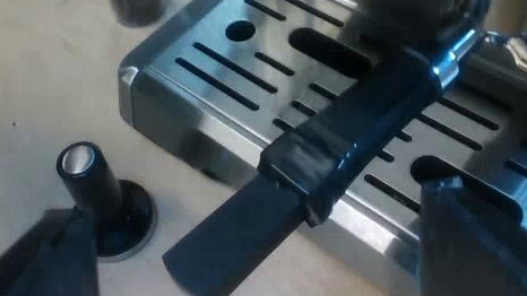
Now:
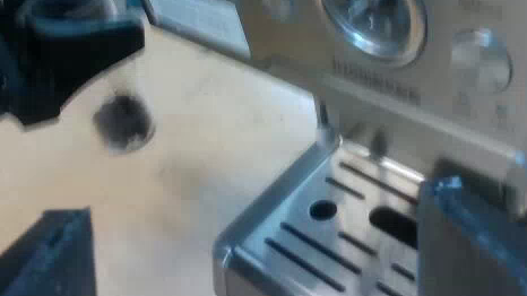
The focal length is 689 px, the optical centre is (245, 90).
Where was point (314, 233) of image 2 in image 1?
[229, 53]
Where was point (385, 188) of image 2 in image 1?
[310, 11]
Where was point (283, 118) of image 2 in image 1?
out of view
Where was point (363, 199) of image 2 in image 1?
[284, 20]
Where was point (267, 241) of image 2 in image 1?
[178, 60]
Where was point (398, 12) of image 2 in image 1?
out of view
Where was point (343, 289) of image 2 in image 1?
[256, 108]
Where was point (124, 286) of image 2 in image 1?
[24, 112]
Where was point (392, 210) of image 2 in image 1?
[313, 31]
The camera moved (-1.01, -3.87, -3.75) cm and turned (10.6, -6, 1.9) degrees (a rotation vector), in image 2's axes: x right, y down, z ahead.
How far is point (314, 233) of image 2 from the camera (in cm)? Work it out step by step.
In image 1: (229, 53)
Lens distortion: small
Without the rotation = (229, 53) rotated by (-10.6, 6, -1.9) degrees = (303, 181)
Shift in y = 181 - 233 = -52 px
Pixels from centre = 181 - 90 = 91 px
Depth = (focal length * move down - pixels from centre * move ahead) / shift = (689 * (-3.87) - 91 * (-3.75)) / (-52) = (-2666.43 - (-341.25)) / (-52) = -2325.18 / (-52) = 44.7 cm
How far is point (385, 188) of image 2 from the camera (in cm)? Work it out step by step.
In image 1: (310, 11)
Lens distortion: small
Without the rotation = (310, 11) rotated by (-10.6, 6, -1.9) degrees = (383, 135)
Shift in y = 135 - 188 = -53 px
Pixels from centre = 135 - 90 = 45 px
Depth = (focal length * move down - pixels from centre * move ahead) / shift = (689 * (-3.87) - 45 * (-3.75)) / (-53) = (-2666.43 - (-168.75)) / (-53) = -2497.68 / (-53) = 47.1 cm
